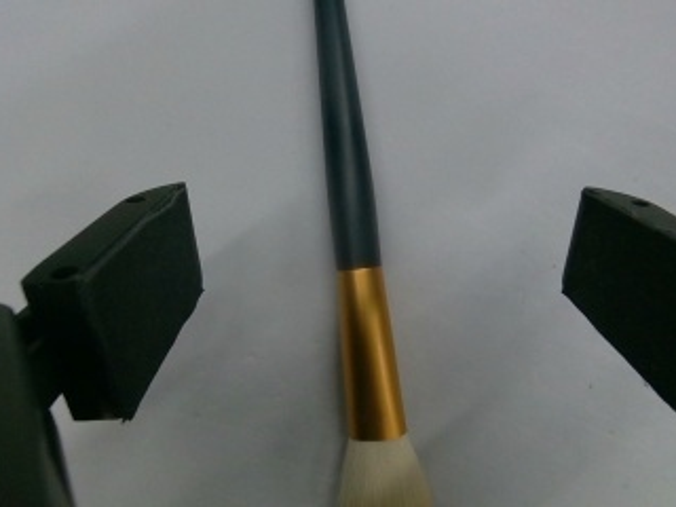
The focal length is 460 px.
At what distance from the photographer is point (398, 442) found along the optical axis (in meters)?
0.12

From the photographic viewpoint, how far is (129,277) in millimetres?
74

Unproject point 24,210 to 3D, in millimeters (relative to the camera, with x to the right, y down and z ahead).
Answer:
(-86, -12, 128)

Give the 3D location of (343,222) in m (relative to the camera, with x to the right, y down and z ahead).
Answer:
(0.002, -0.008, 0.127)

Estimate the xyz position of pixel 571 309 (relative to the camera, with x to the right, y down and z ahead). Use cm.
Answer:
(7.1, 1.7, 13.5)

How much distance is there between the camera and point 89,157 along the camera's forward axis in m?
0.13

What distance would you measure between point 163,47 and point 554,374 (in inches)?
5.87

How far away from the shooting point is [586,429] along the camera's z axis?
13.5 cm

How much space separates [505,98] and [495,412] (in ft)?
0.31

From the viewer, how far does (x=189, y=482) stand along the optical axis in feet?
0.42

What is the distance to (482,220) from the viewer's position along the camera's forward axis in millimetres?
135

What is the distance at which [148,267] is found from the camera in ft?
0.26

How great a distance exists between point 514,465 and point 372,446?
1.82 inches

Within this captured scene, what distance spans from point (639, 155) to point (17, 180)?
0.18 metres

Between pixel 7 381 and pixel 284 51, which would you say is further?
pixel 284 51

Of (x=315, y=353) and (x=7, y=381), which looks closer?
(x=7, y=381)

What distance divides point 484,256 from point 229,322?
7.7cm

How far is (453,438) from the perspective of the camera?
0.436ft

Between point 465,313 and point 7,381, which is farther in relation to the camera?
point 465,313

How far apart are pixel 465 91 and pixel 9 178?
0.433 ft

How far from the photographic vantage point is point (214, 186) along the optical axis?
0.13m
